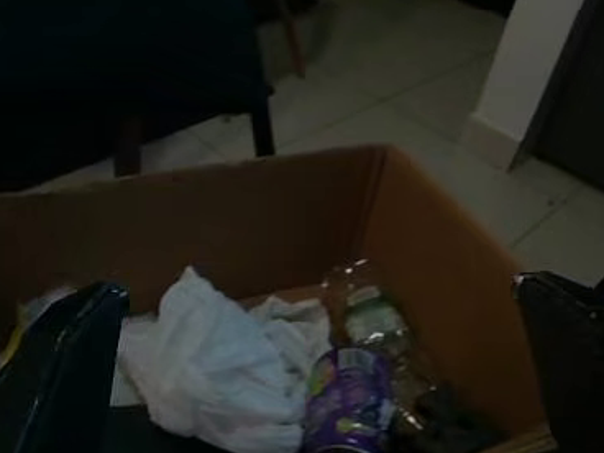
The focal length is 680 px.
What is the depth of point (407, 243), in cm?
65.3
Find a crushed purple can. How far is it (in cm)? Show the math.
Location: (352, 391)
Endpoints: (306, 419), (386, 429)
Apparent size = sqrt((386 - 306)^2 + (429 - 419)^2) = 81 px
Physical size ≈ 6.2 cm
Depth = focal length * physical size / apparent size = 680 * 6.2 / 81 = 52.0 cm
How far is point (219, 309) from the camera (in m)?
0.548
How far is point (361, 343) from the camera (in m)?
0.632
